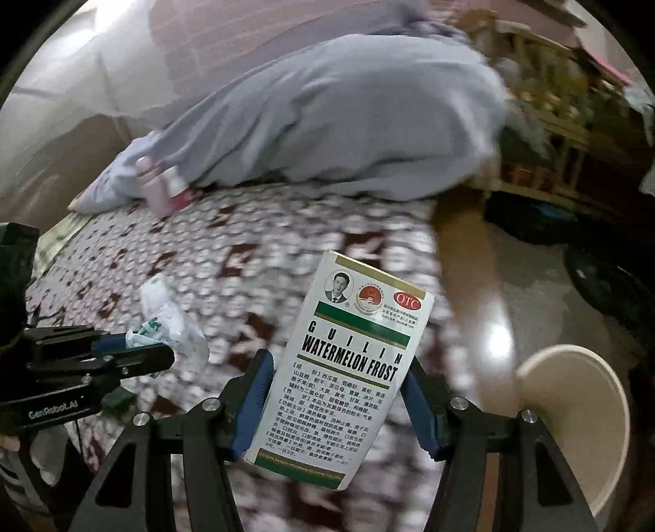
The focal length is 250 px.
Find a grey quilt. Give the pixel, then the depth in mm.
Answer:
(340,119), 224 mm

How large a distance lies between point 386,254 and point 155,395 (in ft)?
0.930

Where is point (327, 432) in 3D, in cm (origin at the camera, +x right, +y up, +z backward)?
(-0.1, -5.6, -8.9)

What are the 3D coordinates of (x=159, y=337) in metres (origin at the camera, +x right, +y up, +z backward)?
(-0.107, -0.030, -0.131)

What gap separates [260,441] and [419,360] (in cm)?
12.3

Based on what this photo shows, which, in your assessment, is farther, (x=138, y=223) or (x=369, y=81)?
(x=138, y=223)

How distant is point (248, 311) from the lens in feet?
0.824

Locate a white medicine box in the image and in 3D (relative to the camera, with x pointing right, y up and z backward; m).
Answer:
[348, 364], at (0.007, -0.028, -0.091)

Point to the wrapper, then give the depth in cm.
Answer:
[172,327], 13.1 cm

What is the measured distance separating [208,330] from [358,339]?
21.6 centimetres

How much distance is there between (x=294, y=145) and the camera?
0.911 feet

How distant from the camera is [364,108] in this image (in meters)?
0.209

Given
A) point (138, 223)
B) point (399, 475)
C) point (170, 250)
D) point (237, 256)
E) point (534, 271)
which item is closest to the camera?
point (399, 475)

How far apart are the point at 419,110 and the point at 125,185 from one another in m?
0.865

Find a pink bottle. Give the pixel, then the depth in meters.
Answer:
[154,188], 0.452 meters

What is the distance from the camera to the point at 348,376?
9.0 cm

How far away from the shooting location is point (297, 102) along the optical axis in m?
0.230

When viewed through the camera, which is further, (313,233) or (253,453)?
(313,233)

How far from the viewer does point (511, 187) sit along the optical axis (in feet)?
2.204

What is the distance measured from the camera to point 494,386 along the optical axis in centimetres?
15.1

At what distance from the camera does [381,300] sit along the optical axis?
93 mm
